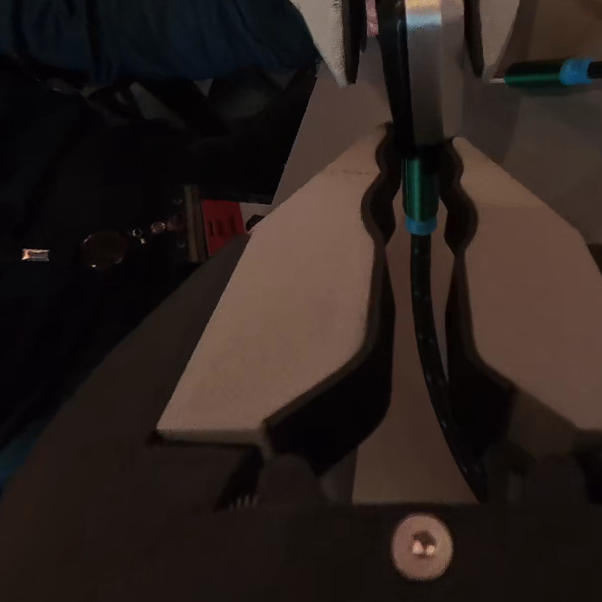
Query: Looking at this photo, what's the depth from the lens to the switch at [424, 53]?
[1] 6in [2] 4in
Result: [2] 4in
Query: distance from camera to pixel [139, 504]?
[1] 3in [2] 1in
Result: [1] 3in
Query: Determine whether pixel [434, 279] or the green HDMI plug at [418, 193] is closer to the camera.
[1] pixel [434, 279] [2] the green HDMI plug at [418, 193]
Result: [2] the green HDMI plug at [418, 193]
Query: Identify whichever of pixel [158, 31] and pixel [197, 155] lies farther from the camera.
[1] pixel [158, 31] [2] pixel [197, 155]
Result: [2] pixel [197, 155]
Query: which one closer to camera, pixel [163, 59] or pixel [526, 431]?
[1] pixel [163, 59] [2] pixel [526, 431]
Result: [2] pixel [526, 431]
